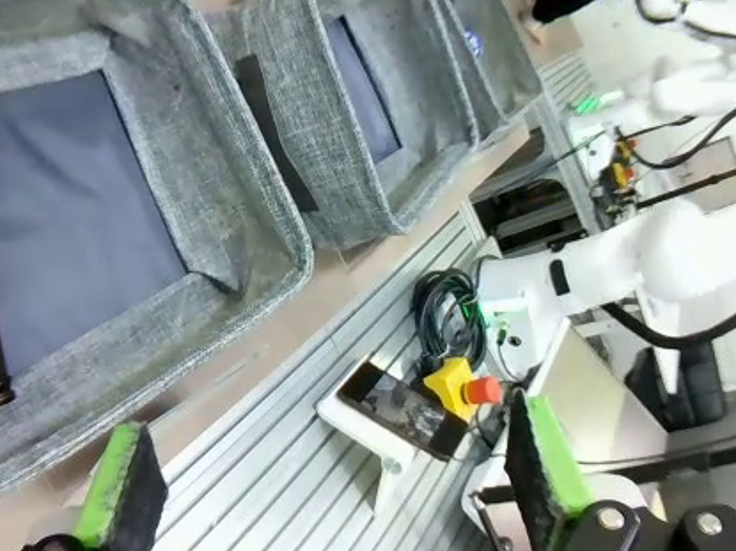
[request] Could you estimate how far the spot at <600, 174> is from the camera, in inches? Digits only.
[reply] 81.9
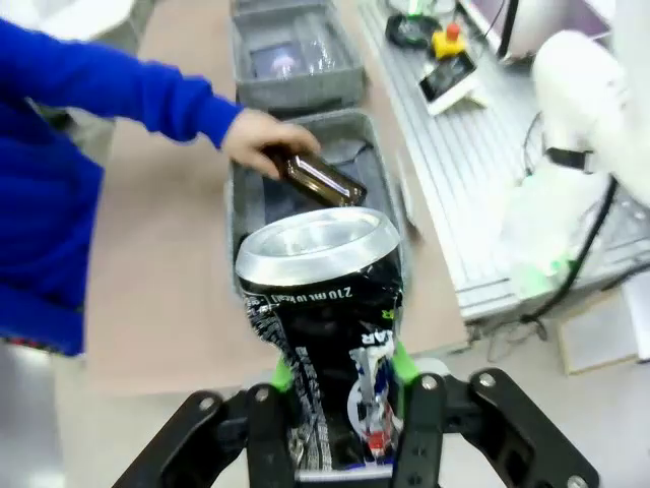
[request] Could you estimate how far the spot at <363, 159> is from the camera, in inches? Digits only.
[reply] 22.9
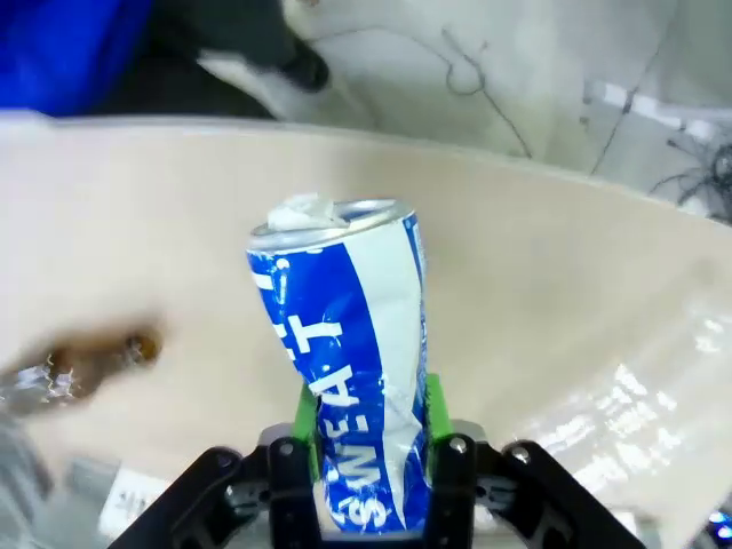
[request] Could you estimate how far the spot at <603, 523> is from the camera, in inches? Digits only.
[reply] 2.6
